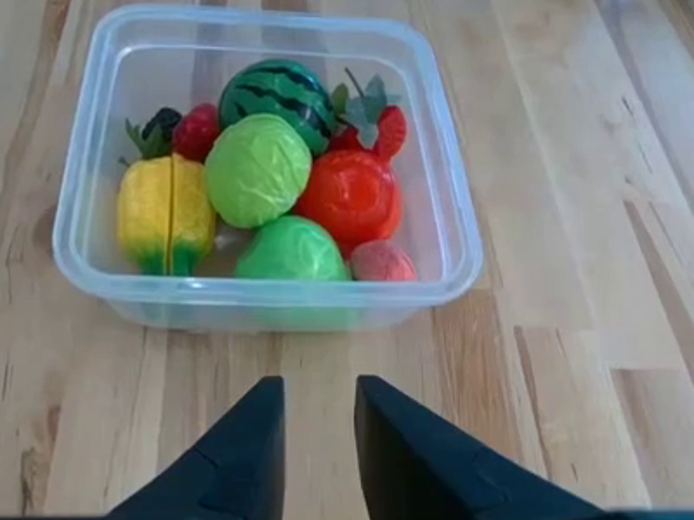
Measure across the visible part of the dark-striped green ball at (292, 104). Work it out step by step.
Actual span ~ 5.7 cm
Edges: (226, 86), (335, 116)
Apparent span = sqrt((335 - 226)**2 + (116 - 86)**2) = 113 px
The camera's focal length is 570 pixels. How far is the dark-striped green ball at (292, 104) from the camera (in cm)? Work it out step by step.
Distance from the camera = focal length * actual span / apparent span = 570 * 5.7 / 113 = 28.8 cm
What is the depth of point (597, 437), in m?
0.272
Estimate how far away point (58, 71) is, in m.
0.359
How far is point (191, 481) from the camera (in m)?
0.066
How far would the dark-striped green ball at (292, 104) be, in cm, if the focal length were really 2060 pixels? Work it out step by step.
Distance from the camera = focal length * actual span / apparent span = 2060 * 5.7 / 113 = 103.9 cm
